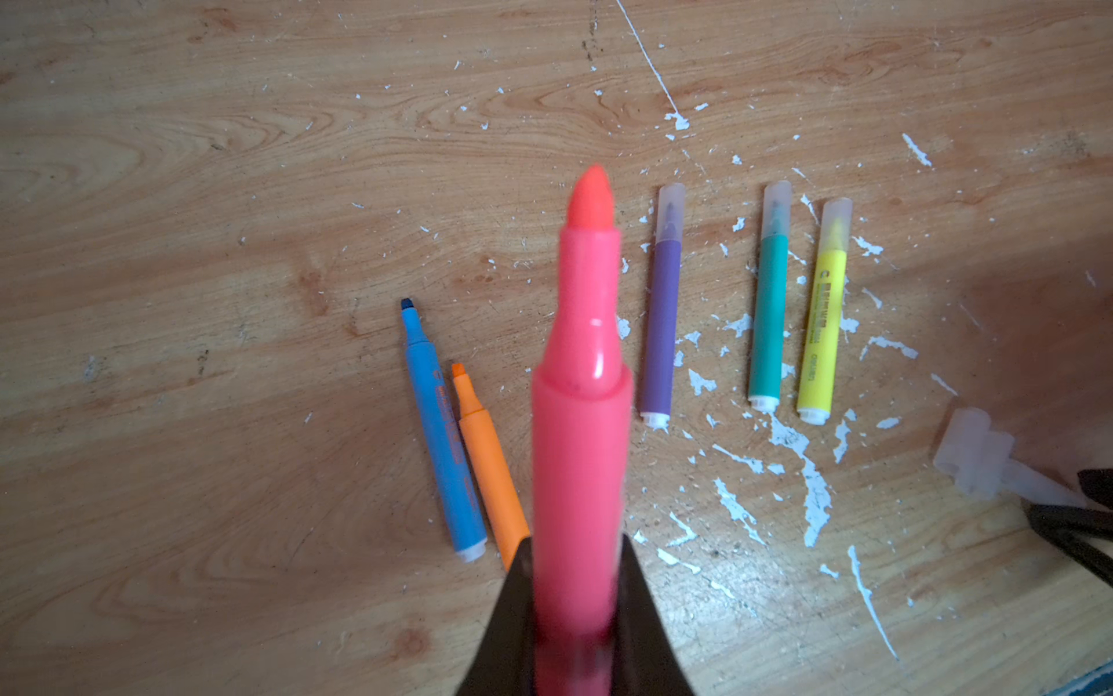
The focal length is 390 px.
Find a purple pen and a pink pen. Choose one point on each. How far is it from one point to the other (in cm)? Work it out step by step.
Purple pen: at (655, 404), depth ≈ 20.2 cm
Pink pen: at (581, 375), depth ≈ 5.3 cm
Difference in the image plane ≈ 5.2 cm
Depth difference = 20.2 - 5.3 = 14.9 cm
Distance = √(difference in the image plane² + depth difference²) = √(5.2² + 14.9²) = 15.8 cm
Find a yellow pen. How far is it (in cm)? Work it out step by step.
Location: (825, 315)
Opposite edges: (812, 424), (835, 199)
Size in the image = √((835 - 812)² + (424 - 199)²) = 226 px
Real size ≈ 13.5 cm
Depth = focal length × real size / size in the image = 390 × 13.5 / 226 = 23.3 cm
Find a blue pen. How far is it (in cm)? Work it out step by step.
Location: (438, 421)
Opposite edges: (405, 298), (474, 559)
Size in the image = √((474 - 405)² + (559 - 298)²) = 270 px
Real size ≈ 12.4 cm
Depth = focal length × real size / size in the image = 390 × 12.4 / 270 = 17.9 cm
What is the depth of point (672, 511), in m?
0.201
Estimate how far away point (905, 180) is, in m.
0.270
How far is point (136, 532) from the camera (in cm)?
17.5
